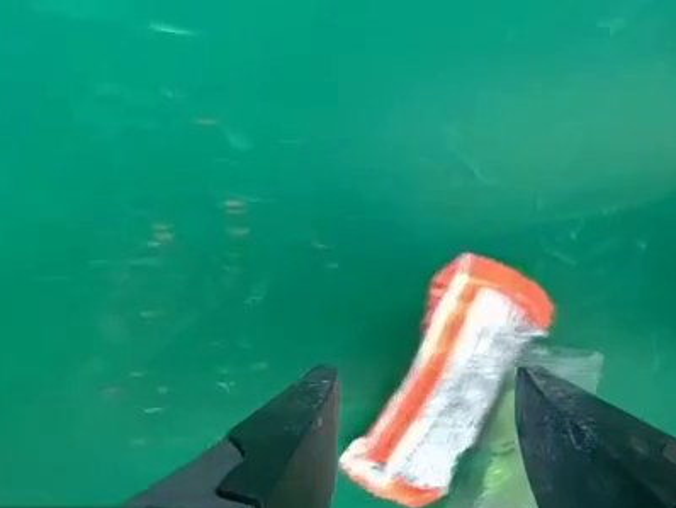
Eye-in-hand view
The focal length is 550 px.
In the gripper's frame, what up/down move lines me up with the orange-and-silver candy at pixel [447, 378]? 2.3 cm down
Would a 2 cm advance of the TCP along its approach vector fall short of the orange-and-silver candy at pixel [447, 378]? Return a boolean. true
